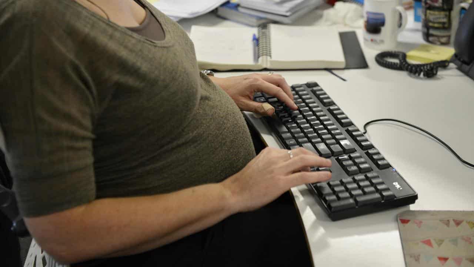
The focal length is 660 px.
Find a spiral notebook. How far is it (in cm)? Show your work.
Location: (269, 48)
Edges: (194, 46), (341, 48)
Size in pixels = √((341 - 194)² + (48 - 46)²) = 147 px
True size ≈ 38.0 cm
Depth = focal length · true size / size in pixels = 660 · 38.0 / 147 = 170.6 cm
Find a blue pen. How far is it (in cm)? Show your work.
Location: (255, 48)
Edges: (254, 33), (256, 62)
Size in pixels = √((256 - 254)² + (62 - 33)²) = 29 px
True size ≈ 7.8 cm
Depth = focal length · true size / size in pixels = 660 · 7.8 / 29 = 177.5 cm
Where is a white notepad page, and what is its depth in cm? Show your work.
Location: (305, 47)
Edges: (271, 43), (342, 50)
Size in pixels = √((342 - 271)² + (50 - 43)²) = 71 px
True size ≈ 18.5 cm
Depth = focal length · true size / size in pixels = 660 · 18.5 / 71 = 172.0 cm
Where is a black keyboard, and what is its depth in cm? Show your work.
Location: (345, 154)
Edges: (262, 93), (387, 208)
Size in pixels = √((387 - 262)² + (208 - 93)²) = 170 px
True size ≈ 32.0 cm
Depth = focal length · true size / size in pixels = 660 · 32.0 / 170 = 124.2 cm
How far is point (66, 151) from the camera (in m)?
1.024
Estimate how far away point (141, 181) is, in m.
1.158
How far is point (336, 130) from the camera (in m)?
1.300
